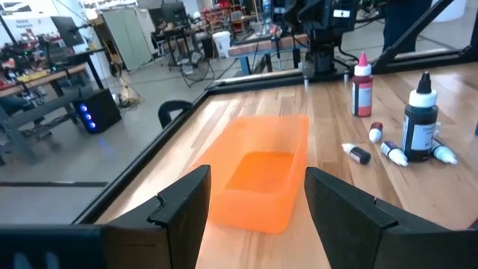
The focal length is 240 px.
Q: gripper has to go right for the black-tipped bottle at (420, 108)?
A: yes
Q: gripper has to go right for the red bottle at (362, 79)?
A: yes
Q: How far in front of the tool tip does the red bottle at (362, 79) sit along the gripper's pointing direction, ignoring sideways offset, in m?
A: about 0.353 metres
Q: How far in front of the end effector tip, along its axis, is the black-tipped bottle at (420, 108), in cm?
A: about 19.6 centimetres
